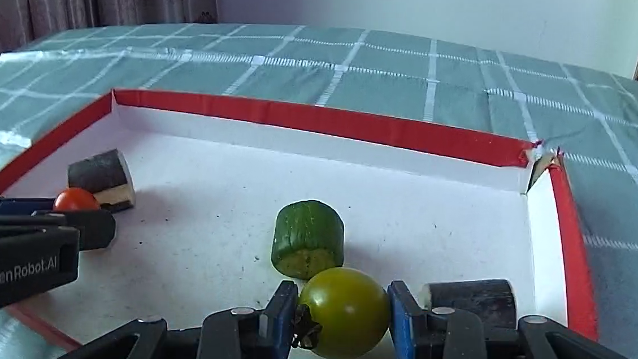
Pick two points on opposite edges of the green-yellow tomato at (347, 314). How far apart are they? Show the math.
True span: about 2.9 cm
Edge pixels: (335, 267), (358, 355)
Span in the image = sqrt((358 - 335)^2 + (355 - 267)^2) = 91 px
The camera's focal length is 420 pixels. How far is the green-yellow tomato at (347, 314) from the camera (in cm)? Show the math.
Depth = focal length * true span / span in the image = 420 * 2.9 / 91 = 13.4 cm
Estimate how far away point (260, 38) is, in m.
0.509
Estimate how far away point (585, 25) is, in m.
0.811
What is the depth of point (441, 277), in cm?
19.9
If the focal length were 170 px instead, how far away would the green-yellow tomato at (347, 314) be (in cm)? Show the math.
Depth = focal length * true span / span in the image = 170 * 2.9 / 91 = 5.4 cm
